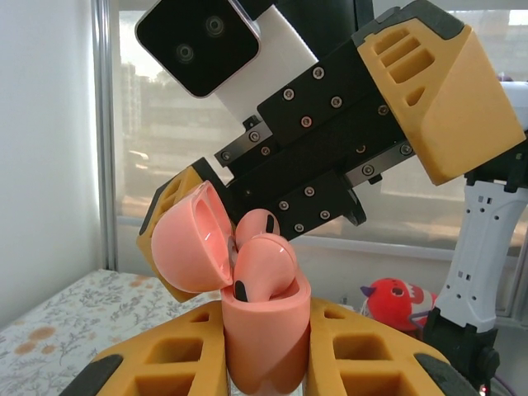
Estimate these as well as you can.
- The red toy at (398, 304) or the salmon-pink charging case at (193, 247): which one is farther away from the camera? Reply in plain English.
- My answer is the red toy.
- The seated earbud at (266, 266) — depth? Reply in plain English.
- The camera is 8 centimeters from the seated earbud at (266, 266).
